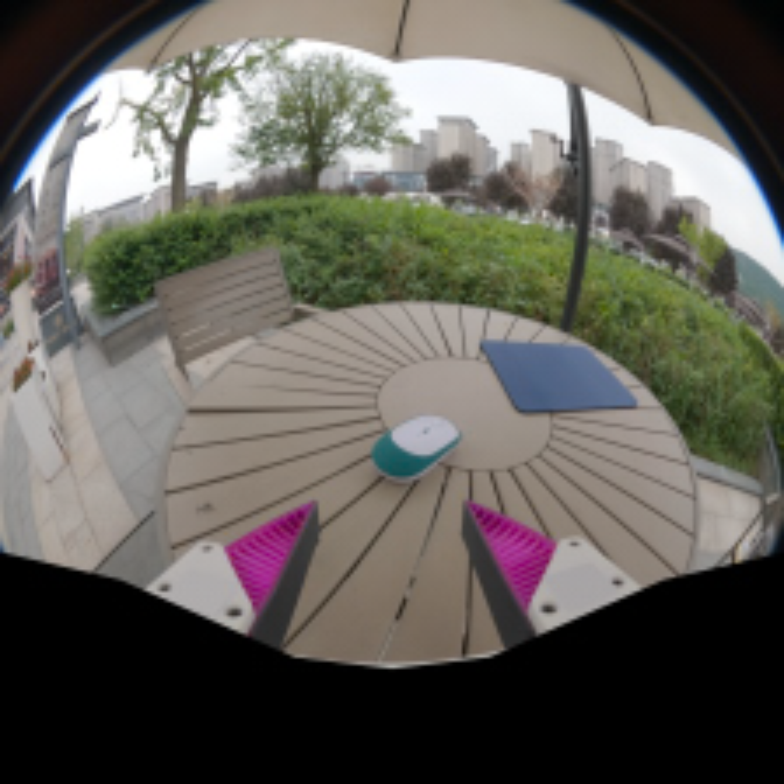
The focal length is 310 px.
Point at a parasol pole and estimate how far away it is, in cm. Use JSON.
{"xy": [582, 183], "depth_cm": 63.2}
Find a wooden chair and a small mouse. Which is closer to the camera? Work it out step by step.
Wooden chair: at (232, 306), depth ≈ 88.5 cm
Small mouse: at (418, 446), depth ≈ 29.4 cm
Depths: 29.4 < 88.5
Closer to the camera: small mouse
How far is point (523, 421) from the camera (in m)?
0.37
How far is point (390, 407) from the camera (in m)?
0.39
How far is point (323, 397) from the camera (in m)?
0.40
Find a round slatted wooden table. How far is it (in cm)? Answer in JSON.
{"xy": [281, 439], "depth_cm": 33.0}
